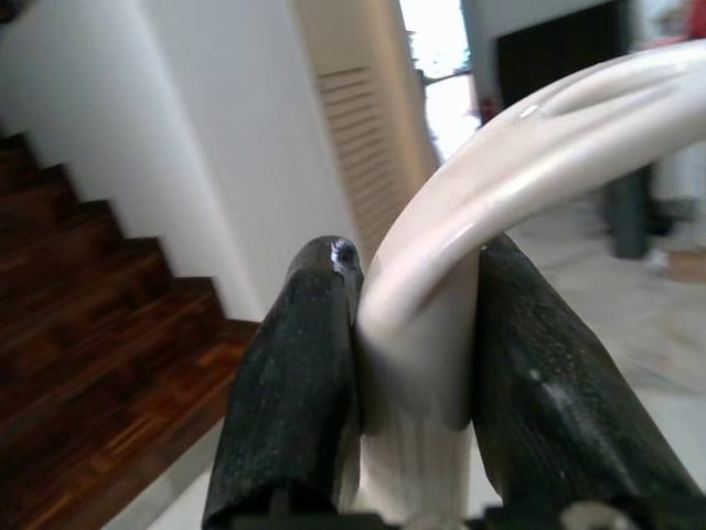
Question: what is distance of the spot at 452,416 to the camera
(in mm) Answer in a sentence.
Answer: The distance between the lens and the spot at 452,416 is 72 millimetres.

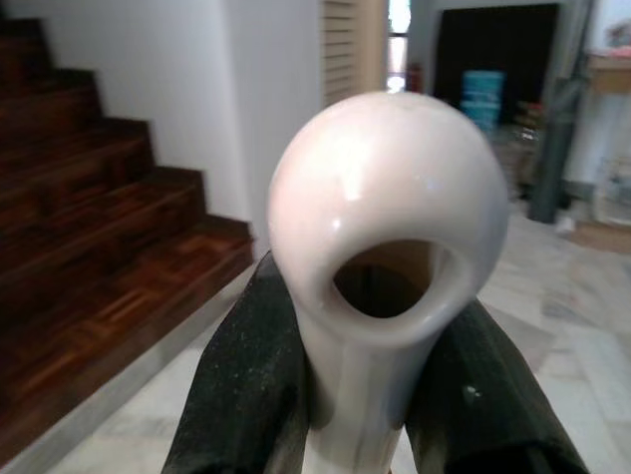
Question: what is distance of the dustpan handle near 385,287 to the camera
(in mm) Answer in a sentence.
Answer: The distance between the lens and the dustpan handle near 385,287 is 60 millimetres.

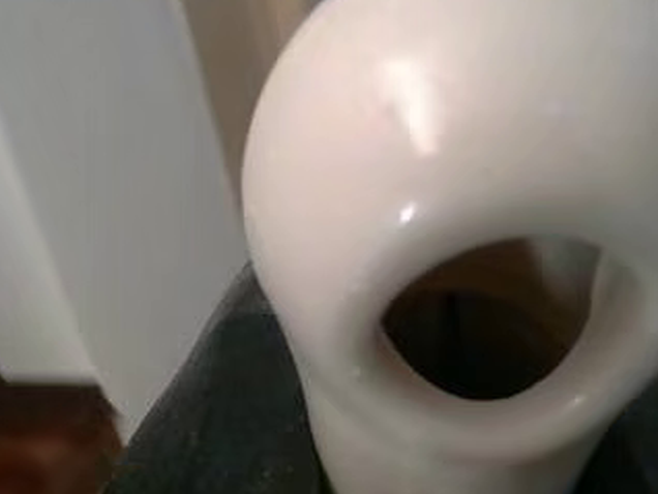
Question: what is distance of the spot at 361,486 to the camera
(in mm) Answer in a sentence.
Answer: The distance between the lens and the spot at 361,486 is 60 millimetres.

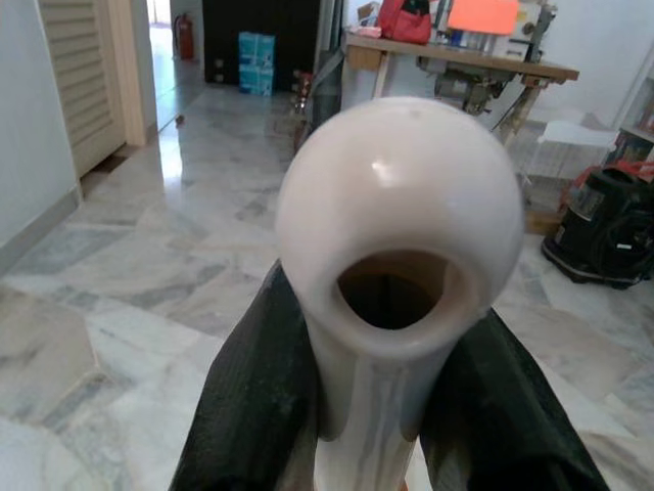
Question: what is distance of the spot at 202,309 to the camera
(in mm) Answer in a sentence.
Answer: The distance between the lens and the spot at 202,309 is 1190 millimetres.

